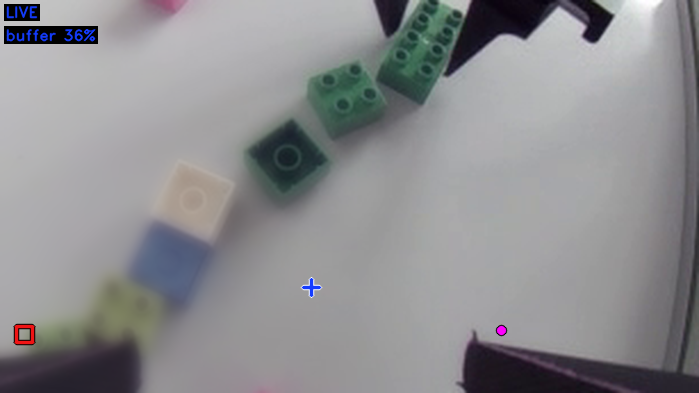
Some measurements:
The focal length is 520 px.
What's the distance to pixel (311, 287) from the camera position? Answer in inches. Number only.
10.0

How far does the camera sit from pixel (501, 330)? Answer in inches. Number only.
10.3

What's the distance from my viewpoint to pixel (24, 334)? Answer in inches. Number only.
8.8

